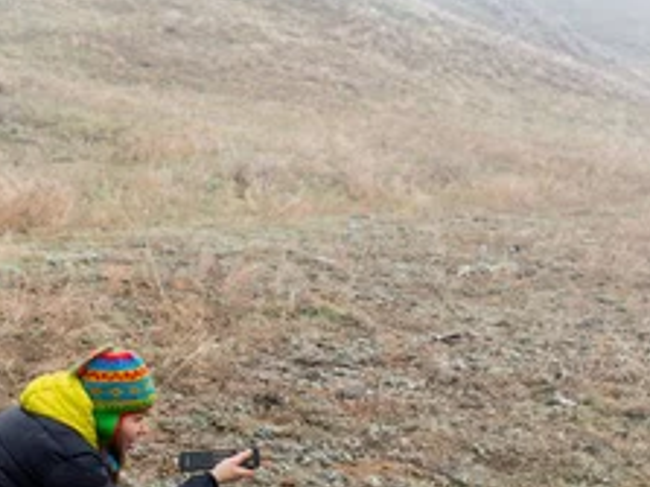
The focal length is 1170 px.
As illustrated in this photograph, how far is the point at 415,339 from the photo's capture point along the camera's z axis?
836 centimetres

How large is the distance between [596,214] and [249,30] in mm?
14307

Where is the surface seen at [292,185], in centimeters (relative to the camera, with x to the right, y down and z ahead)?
(-39, -70, 1408)

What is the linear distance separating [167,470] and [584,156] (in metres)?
15.4

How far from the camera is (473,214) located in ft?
45.4

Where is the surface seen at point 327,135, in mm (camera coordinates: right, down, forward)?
(35, -1692, 18500)

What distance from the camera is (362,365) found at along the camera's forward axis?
25.2 ft

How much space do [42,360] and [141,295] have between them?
4.90 feet

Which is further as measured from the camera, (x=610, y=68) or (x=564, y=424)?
(x=610, y=68)

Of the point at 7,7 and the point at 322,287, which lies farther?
the point at 7,7

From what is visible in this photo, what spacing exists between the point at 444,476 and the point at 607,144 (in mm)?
17514

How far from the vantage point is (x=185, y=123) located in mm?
17094

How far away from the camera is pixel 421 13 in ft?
119

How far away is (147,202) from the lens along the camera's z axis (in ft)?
39.7

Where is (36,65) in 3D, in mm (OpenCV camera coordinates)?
(-5357, -3294, 21558)

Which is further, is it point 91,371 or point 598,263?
point 598,263

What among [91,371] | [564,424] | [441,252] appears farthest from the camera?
[441,252]

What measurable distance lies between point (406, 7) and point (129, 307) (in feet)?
96.2

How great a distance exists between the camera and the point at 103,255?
959cm

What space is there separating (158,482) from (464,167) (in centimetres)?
1210

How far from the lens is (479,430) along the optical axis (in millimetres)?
6669

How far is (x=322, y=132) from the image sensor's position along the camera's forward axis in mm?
18905

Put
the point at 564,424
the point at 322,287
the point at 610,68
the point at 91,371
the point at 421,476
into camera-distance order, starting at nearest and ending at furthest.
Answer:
the point at 91,371
the point at 421,476
the point at 564,424
the point at 322,287
the point at 610,68
